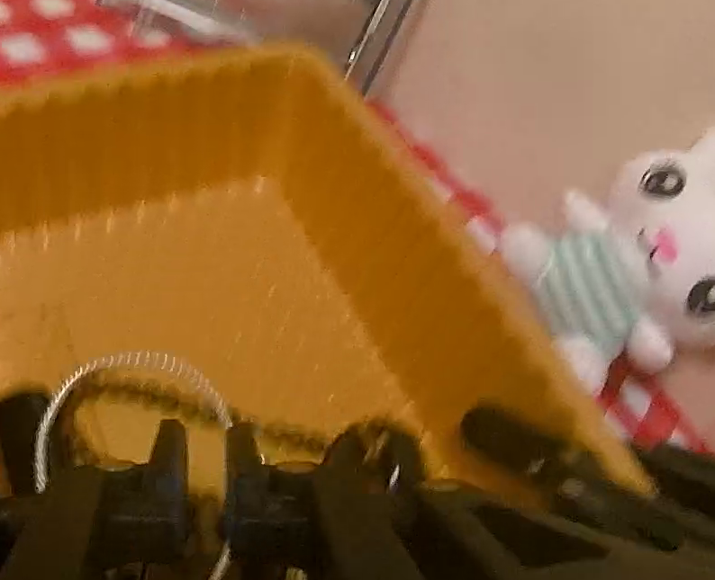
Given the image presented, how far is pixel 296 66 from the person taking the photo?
1.006ft

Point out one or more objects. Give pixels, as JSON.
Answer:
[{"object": "silver chain", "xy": [134, 373]}]

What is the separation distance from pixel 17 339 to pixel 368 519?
211 mm

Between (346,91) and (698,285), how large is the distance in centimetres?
22.7

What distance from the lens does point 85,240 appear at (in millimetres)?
285

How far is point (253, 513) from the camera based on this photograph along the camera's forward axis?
0.10 metres

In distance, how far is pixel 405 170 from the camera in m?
0.27

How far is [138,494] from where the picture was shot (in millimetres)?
96

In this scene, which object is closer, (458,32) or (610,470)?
(610,470)

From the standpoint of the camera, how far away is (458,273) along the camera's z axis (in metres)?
0.25

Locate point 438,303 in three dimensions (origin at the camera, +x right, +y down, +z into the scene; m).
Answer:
(0.032, 0.005, 0.262)

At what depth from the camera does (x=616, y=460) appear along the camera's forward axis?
0.679ft

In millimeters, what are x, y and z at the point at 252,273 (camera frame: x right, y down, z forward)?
(-48, -7, 303)

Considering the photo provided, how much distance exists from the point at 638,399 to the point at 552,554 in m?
0.41

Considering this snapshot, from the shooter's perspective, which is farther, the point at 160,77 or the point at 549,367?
the point at 160,77

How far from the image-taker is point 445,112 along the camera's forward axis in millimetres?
531

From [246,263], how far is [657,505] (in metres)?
0.21

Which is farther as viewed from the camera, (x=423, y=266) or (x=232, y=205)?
(x=232, y=205)
